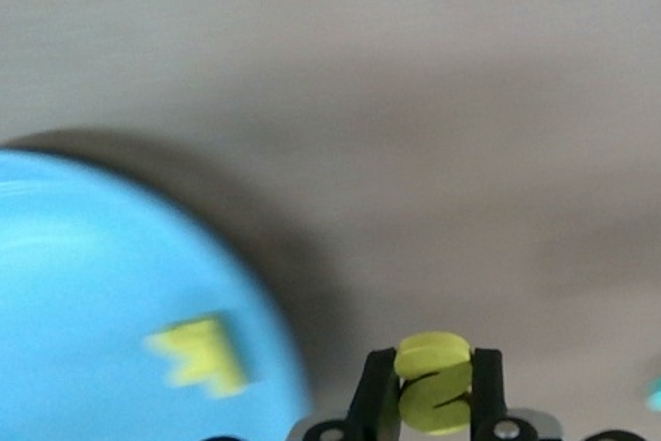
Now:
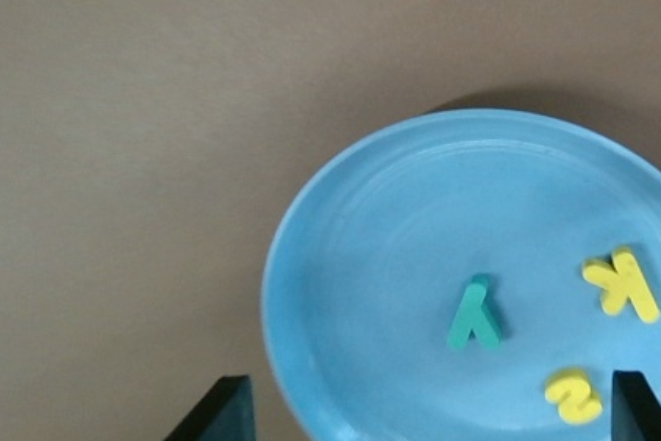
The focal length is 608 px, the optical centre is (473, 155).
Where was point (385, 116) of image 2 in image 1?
out of view
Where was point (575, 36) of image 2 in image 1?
[152, 87]
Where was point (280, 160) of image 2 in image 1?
out of view
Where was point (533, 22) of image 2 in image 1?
[108, 65]
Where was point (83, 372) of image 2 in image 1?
out of view
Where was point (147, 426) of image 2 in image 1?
out of view
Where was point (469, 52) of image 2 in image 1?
[40, 86]
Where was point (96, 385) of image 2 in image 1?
out of view
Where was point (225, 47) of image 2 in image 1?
out of view
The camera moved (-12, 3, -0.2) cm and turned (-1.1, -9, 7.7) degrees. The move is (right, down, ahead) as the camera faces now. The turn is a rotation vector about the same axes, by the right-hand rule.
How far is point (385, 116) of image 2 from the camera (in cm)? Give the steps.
Same point in image 1: out of view, so can't triangulate
Depth ≈ 25.3 cm
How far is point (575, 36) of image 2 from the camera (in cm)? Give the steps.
Same point in image 1: (152, 87)
Lens distortion: small
Without the rotation = (152, 87) rotated by (1.1, 9, -7.7) degrees = (259, 115)
Parallax in x = 259 - 575 = -316 px
Pixels from centre = 259 - 473 = -214 px
Depth = (focal length * move right - pixels from centre * move ahead) / parallax = (608 * (-12) - (-214) * (-0.2)) / (-316) = (-7296 - 42.8) / (-316) = -7338.8 / (-316) = 23.2 cm
